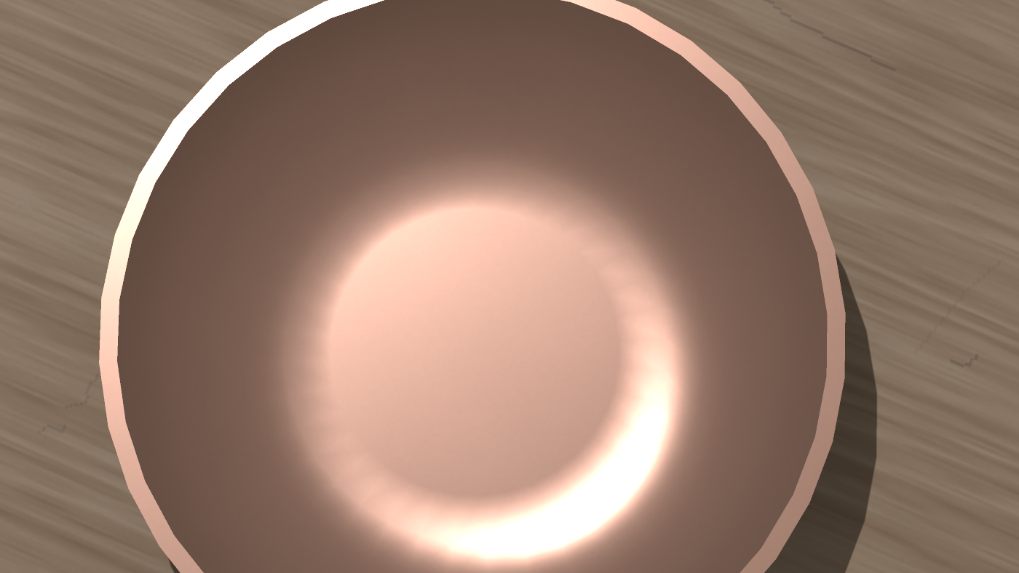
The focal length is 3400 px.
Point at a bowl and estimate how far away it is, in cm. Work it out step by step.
Location: (472, 303)
Opposite edges: (104, 286), (840, 286)
Span in the image = 840 - 104 = 736 px
True span: about 12.2 cm
Depth = focal length * true span / span in the image = 3400 * 12.2 / 736 = 56.4 cm
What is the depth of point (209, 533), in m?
0.566
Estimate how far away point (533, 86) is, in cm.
58.3
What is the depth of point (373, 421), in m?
0.583
